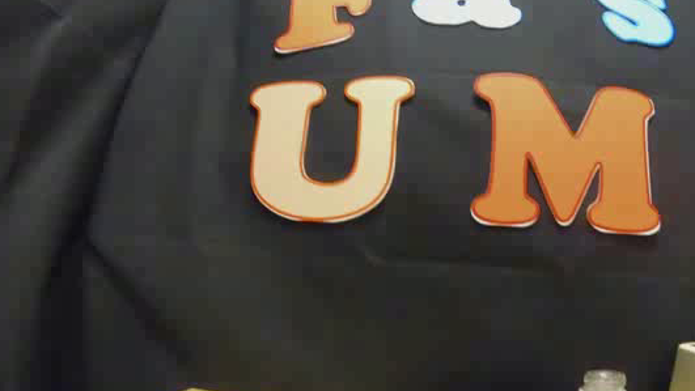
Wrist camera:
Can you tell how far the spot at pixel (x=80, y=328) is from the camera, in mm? 761 millimetres
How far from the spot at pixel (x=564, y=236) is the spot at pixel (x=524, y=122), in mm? 254 millimetres
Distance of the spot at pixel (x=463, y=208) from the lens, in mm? 737 millimetres
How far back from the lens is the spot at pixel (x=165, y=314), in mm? 787 millimetres
